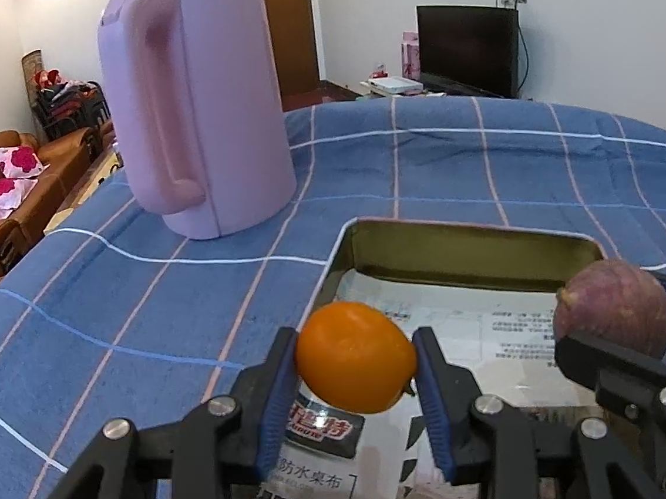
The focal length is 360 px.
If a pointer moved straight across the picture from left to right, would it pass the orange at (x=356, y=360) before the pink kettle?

no

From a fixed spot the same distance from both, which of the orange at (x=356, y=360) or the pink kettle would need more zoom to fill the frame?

the orange

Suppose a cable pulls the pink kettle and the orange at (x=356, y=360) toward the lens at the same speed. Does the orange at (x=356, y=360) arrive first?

yes

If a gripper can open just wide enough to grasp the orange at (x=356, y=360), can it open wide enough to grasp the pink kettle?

no

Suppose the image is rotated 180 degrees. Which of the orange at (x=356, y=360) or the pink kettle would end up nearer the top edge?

the orange

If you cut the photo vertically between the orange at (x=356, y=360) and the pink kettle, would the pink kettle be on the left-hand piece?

yes

